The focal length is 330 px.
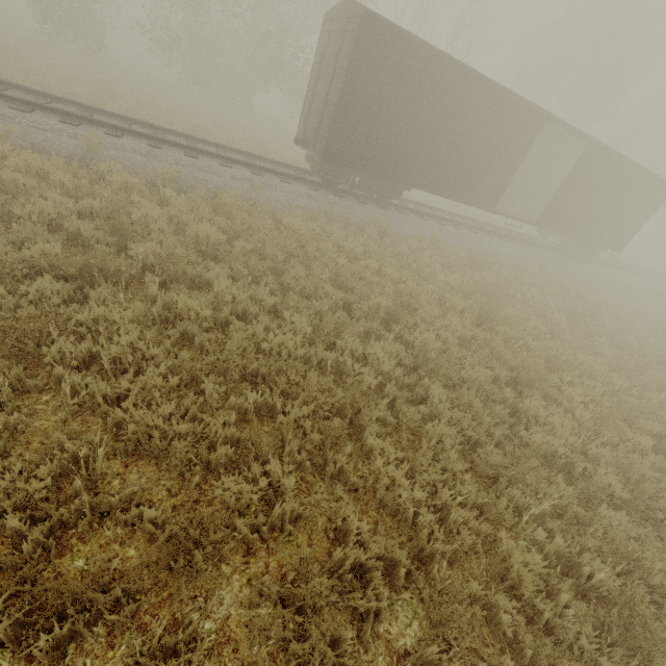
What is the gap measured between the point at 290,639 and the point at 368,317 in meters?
5.00

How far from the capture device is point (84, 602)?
2205 mm

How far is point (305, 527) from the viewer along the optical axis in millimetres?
3426

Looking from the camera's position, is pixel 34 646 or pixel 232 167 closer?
pixel 34 646

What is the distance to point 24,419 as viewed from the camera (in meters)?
3.21

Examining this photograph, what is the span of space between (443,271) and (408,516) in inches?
327

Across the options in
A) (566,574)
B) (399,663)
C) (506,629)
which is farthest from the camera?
(566,574)

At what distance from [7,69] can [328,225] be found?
13466mm

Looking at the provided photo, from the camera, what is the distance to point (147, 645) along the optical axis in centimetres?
222

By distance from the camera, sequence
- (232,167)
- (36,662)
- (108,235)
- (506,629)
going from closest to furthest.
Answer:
1. (36,662)
2. (506,629)
3. (108,235)
4. (232,167)

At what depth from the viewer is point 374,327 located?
6.51 meters

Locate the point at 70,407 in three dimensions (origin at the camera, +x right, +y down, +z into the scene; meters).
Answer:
(-2.73, 0.77, 3.46)

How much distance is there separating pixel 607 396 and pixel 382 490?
656 cm

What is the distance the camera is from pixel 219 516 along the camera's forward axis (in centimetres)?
312

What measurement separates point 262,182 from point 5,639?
10916mm

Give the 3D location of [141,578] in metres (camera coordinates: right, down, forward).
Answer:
(-1.48, 1.88, 2.56)

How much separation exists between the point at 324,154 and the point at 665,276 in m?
32.2

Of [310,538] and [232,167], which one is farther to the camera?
[232,167]

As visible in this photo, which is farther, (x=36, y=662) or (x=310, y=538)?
(x=310, y=538)

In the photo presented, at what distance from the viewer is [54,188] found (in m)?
6.44

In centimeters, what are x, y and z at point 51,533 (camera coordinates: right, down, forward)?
(-230, 163, 272)

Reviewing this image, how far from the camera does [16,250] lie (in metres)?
4.55

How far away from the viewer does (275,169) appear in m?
11.4
